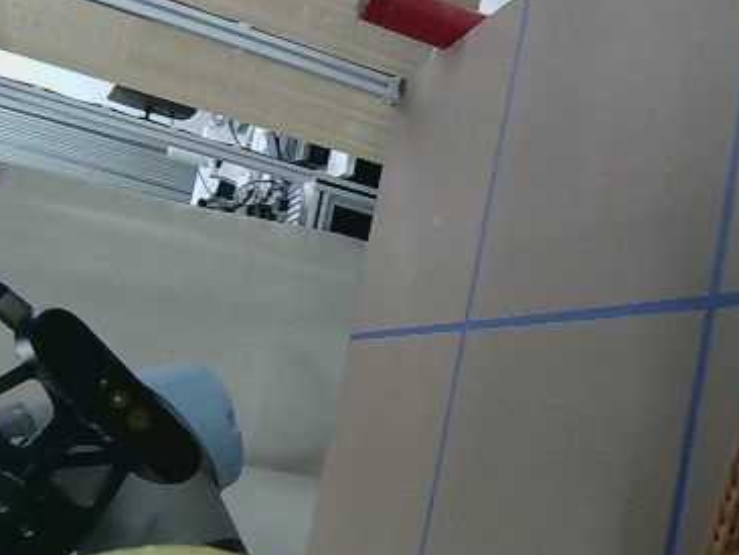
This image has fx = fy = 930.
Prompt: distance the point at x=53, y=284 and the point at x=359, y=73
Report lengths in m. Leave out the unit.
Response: 0.76

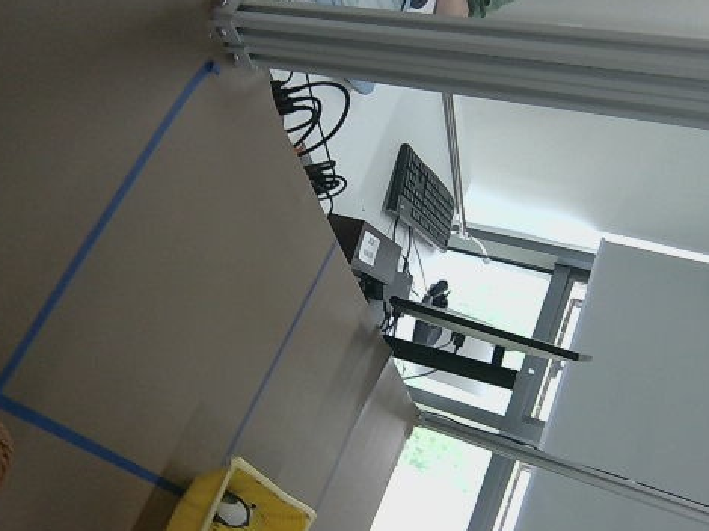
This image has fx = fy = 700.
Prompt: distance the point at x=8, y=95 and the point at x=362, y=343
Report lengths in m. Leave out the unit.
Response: 0.81

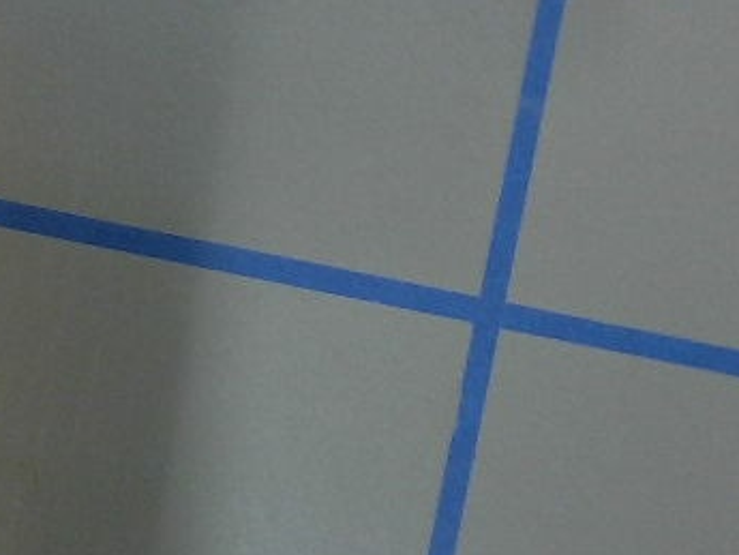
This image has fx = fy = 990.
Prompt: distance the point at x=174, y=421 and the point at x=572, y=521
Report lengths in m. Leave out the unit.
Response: 0.16

